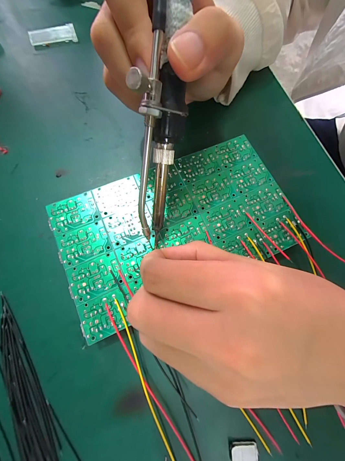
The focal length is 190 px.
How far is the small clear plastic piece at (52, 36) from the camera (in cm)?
20.4
